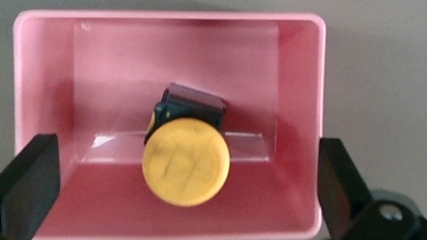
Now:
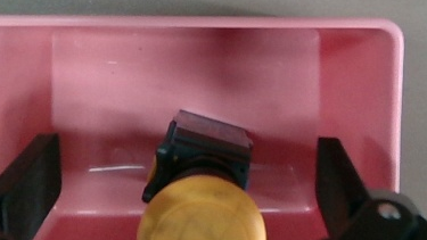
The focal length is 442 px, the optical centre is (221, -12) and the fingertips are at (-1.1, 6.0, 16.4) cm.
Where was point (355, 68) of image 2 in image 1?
[298, 52]
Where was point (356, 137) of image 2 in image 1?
[300, 102]
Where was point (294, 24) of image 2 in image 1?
[253, 17]
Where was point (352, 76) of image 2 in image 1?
[296, 58]
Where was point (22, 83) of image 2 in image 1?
[58, 63]
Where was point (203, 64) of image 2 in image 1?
[189, 48]
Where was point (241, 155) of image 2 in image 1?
[217, 113]
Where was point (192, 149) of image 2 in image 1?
[180, 108]
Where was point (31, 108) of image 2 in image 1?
[63, 83]
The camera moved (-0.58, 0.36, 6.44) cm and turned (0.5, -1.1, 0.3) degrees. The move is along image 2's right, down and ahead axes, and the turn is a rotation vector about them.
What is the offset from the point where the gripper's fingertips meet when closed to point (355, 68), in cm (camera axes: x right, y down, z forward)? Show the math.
Match in image 1: (298, 52)
Lens distortion: small
Without the rotation = (298, 52) rotated by (-0.5, 1.1, -0.3) degrees = (307, 56)
Parallax in x = 307 − 355 = -48 px
Pixels from centre = 307 − 221 = 86 px
Depth = (focal length × move right − pixels from centre × move ahead) ÷ parallax = (442 × (-0.58) − 86 × 6.44) ÷ (-48) = (-256.36 − 553.84) ÷ (-48) = -810.2 ÷ (-48) = 16.9 cm
Right of the camera = (x − centre x) × depth ÷ focal length = (355 − 221) × 16.9 ÷ 442 = 5.1 cm
Down from the camera = (y − centre y) × depth ÷ focal length = (68 − (-12)) × 16.9 ÷ 442 = 3.1 cm
From the fingertips = (right, down, depth) − fingertips = (5.1, 3.1, 16.9) − (-1.1, 6.0, 16.4) = (6.2, -2.9, 0.5) cm
If I closed now, would that point be between the fingertips? no
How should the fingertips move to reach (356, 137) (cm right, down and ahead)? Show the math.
Match in image 1: (300, 102)
Lens distortion: small
Without the rotation = (300, 102) rotated by (-0.5, 1.1, -0.3) degrees = (310, 106)
Parallax in x = 310 − 356 = -46 px
Pixels from centre = 310 − 221 = 89 px
Depth = (focal length × move right − pixels from centre × move ahead) ÷ parallax = (442 × (-0.58) − 89 × 6.44) ÷ (-46) = (-256.36 − 573.16) ÷ (-46) = -829.52 ÷ (-46) = 18.0 cm
Right of the camera = (x − centre x) × depth ÷ focal length = (356 − 221) × 18.0 ÷ 442 = 5.5 cm
Down from the camera = (y − centre y) × depth ÷ focal length = (137 − (-12)) × 18.0 ÷ 442 = 6.1 cm
From the fingertips = (right, down, depth) − fingertips = (5.5, 6.1, 18.0) − (-1.1, 6.0, 16.4) = (6.6, 0.1, 1.6) cm
If I closed now, would that point be between the fingertips? no
